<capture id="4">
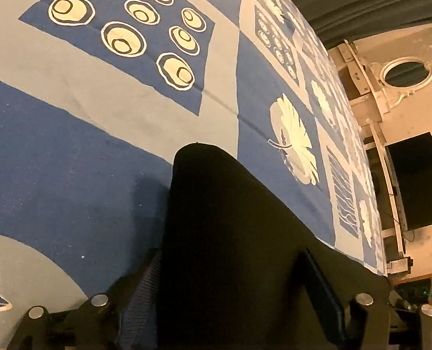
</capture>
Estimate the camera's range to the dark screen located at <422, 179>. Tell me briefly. Depth: 4.6 ft.
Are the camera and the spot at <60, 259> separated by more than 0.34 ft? No.
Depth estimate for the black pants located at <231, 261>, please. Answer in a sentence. That's 0.3 ft.
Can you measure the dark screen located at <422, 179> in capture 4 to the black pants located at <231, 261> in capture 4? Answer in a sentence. I'd say 6.9 ft.
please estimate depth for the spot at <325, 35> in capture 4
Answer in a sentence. It's roughly 7.9 ft from the lens.
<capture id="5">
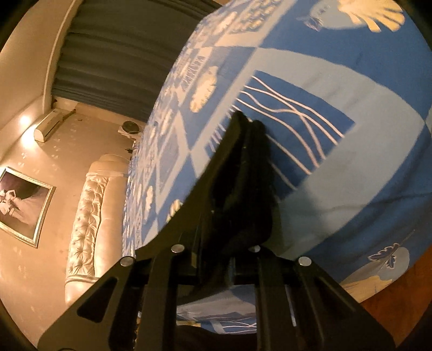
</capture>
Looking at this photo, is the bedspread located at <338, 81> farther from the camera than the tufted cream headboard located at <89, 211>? No.
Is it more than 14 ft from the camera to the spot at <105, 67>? No.
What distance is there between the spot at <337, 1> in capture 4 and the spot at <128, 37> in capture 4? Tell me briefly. About 10.0 ft.
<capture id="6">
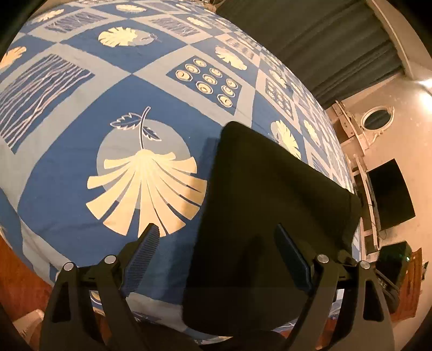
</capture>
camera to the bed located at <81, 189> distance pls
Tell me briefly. 0.4 ft from the camera.
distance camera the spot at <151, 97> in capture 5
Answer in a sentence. The camera is 8.5 ft from the spot at <151, 97> in capture 5.
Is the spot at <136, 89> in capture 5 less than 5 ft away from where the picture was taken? No.
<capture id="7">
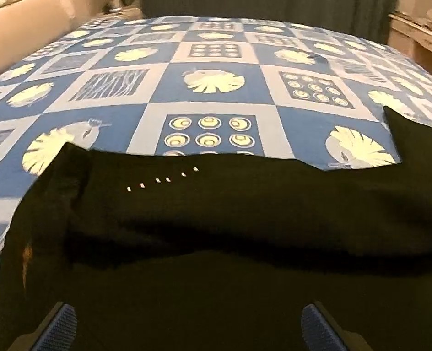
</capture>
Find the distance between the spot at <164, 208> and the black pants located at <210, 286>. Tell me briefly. Around 0.3 ft, point to point.
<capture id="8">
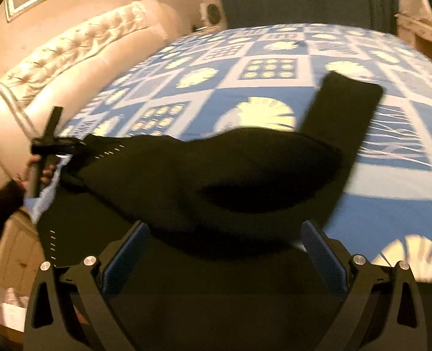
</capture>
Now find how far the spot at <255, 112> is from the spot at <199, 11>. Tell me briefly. Approximately 8.0 ft.
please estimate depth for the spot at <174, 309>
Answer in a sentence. The camera is 0.4 ft from the spot at <174, 309>.
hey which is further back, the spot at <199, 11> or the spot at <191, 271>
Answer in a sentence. It would be the spot at <199, 11>.
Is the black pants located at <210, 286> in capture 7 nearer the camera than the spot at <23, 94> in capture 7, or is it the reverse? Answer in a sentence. The black pants located at <210, 286> in capture 7 is closer to the camera.
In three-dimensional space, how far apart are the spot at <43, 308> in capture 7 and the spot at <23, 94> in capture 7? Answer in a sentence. My estimate is 2.0 ft.
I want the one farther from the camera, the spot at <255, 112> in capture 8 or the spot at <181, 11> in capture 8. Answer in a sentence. That would be the spot at <181, 11> in capture 8.
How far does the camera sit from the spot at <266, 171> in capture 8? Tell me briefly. Somewhere near 0.5 ft.
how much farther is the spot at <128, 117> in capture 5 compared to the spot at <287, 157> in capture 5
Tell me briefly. By about 8.6 ft.
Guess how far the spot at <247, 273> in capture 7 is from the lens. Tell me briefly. Looks like 0.7 ft.
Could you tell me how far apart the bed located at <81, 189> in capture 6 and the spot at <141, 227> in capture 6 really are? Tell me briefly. Roughly 0.2 ft.
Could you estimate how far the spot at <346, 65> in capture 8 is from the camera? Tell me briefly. 1.1 ft, roughly.
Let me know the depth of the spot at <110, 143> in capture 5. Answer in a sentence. The depth is 7.7 ft.
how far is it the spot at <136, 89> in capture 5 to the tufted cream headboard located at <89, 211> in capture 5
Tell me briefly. Straight line: 7.1 ft.
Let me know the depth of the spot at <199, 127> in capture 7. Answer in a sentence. It's about 1.3 ft away.
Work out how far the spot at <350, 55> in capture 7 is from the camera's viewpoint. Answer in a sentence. It's 3.0 ft away.
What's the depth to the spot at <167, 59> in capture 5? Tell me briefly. About 7.2 ft.
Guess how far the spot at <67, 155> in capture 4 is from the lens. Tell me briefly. 0.3 ft, roughly.
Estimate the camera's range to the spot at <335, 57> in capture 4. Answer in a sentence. It's 7.8 ft away.
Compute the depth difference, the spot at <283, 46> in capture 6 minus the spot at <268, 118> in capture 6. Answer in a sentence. The spot at <283, 46> in capture 6 is farther by 4.8 ft.
